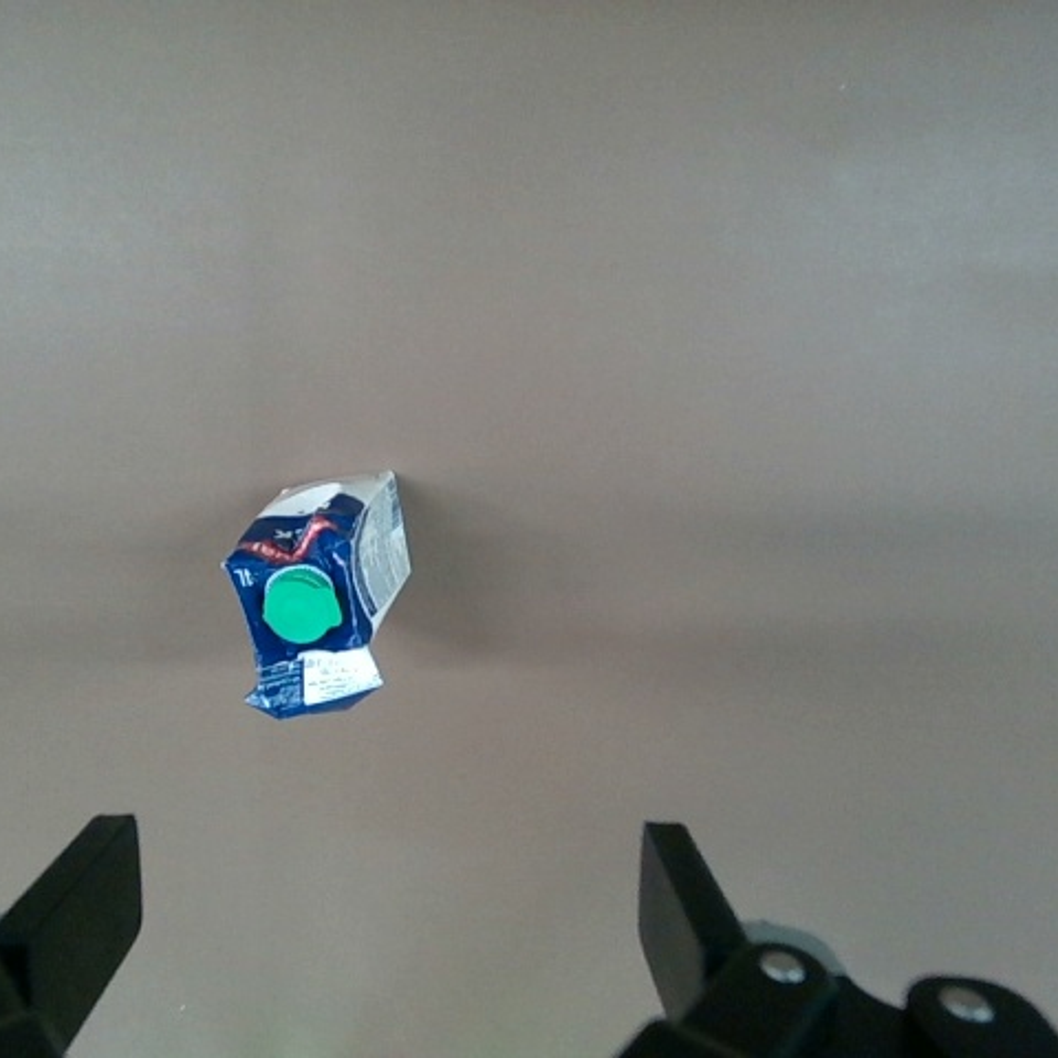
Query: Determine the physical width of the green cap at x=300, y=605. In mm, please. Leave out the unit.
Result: 34
